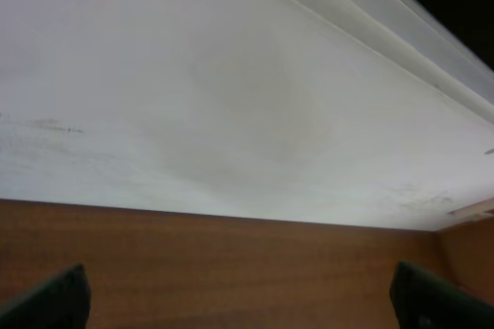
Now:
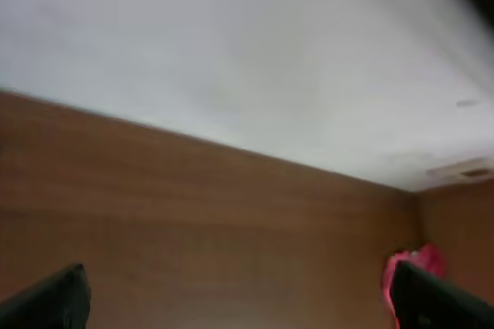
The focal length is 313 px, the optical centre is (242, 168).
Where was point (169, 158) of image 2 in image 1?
[178, 243]
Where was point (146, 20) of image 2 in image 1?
[146, 123]
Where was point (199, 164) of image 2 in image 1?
[211, 244]
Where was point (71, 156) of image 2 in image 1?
[73, 261]
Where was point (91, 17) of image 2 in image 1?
[87, 127]
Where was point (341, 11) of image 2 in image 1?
[353, 92]
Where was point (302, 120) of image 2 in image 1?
[315, 187]
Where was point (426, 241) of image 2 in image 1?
[458, 284]
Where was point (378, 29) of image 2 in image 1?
[392, 102]
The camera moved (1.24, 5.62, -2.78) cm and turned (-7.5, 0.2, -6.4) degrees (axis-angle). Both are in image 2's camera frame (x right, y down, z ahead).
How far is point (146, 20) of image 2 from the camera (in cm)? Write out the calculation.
Same point in image 1: (146, 123)
Lens distortion: small
With the camera's turn undone = (146, 123) rotated by (7.5, -0.2, 6.4) degrees = (150, 69)
Parallax in y = 69 - 20 = 49 px
Pixels from centre = 69 - 168 = -99 px
Depth = (focal length * move down - pixels from centre * move ahead) / parallax = (313 * 5.62 - (-99) * (-2.78)) / 49 = (1759.06 - 275.22) / 49 = 1483.84 / 49 = 30.3 cm
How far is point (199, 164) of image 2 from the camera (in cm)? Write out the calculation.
Same point in image 1: (211, 244)
Lens distortion: small
With the camera's turn undone = (211, 244) rotated by (7.5, -0.2, 6.4) degrees = (205, 198)
Parallax in y = 198 - 164 = 34 px
Pixels from centre = 198 - 168 = 30 px
Depth = (focal length * move down - pixels from centre * move ahead) / parallax = (313 * 5.62 - 30 * (-2.78)) / 34 = (1759.06 - (-83.4)) / 34 = 1842.46 / 34 = 54.2 cm
